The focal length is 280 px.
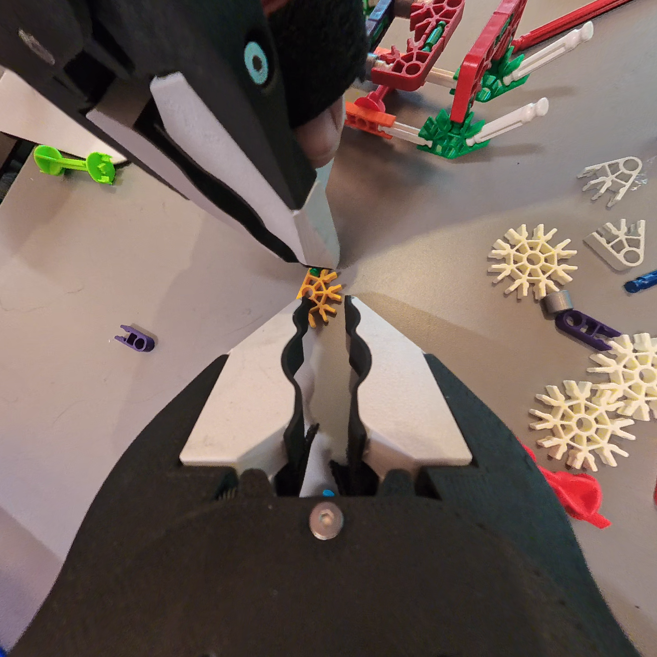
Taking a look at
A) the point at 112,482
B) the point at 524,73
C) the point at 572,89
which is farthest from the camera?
the point at 572,89

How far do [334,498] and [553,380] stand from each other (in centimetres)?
13.3

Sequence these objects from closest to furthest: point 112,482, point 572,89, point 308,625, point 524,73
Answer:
point 308,625 < point 112,482 < point 524,73 < point 572,89

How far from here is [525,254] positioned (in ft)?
0.448

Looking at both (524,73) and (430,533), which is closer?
(430,533)

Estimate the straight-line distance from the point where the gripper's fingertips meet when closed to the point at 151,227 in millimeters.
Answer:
134

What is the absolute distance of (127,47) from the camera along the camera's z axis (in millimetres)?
53

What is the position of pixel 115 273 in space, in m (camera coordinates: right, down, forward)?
(-0.143, -0.037, 0.184)

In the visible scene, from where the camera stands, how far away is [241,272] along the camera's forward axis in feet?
0.555

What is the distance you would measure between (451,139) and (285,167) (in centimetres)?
11.5

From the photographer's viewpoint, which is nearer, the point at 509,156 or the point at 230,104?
the point at 230,104

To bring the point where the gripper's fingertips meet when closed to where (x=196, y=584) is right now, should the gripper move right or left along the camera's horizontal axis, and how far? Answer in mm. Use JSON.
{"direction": "left", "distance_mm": 20}

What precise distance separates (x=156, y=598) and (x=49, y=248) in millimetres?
254

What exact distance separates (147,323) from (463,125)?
0.672ft

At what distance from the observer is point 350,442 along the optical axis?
139mm

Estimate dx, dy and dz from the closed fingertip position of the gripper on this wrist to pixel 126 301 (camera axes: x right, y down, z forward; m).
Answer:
(-0.132, -0.002, 0.028)

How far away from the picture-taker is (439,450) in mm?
64

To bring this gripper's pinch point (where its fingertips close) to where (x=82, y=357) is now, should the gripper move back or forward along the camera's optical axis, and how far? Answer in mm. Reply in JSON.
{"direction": "forward", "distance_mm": 27}

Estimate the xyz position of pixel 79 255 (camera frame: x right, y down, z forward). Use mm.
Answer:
(-173, -51, 192)

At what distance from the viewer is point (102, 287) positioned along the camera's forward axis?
184mm

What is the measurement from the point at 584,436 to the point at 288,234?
153 millimetres

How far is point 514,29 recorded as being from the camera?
12.0cm

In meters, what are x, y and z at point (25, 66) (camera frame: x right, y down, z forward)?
(-0.076, -0.066, 0.069)

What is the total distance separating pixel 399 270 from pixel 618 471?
13.3 centimetres

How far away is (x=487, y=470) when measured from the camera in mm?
61

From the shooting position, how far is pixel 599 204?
14.0 centimetres

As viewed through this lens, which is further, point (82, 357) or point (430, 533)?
point (82, 357)
